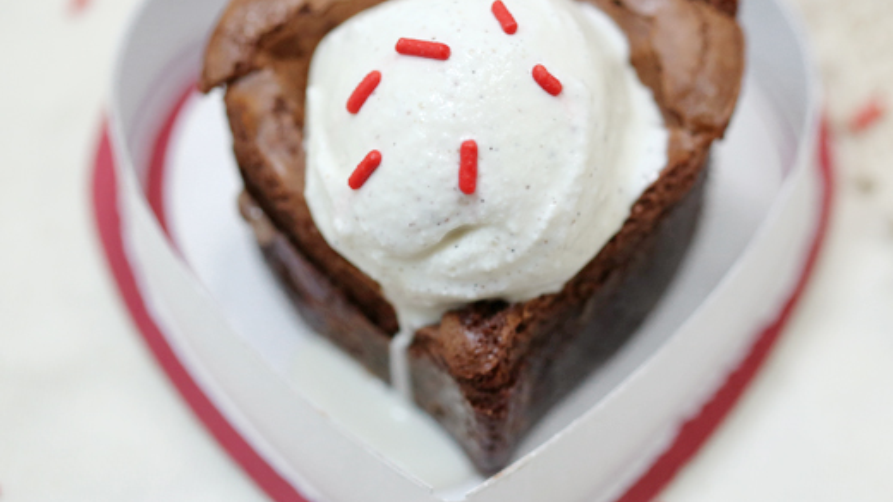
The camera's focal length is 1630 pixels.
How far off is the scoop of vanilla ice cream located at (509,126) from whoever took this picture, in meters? It's roughly 0.204 m from the lens.
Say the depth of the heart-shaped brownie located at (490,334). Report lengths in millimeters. Its depth is about 209 mm.
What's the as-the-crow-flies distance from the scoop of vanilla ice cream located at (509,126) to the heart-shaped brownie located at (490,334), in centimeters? 2.7 cm
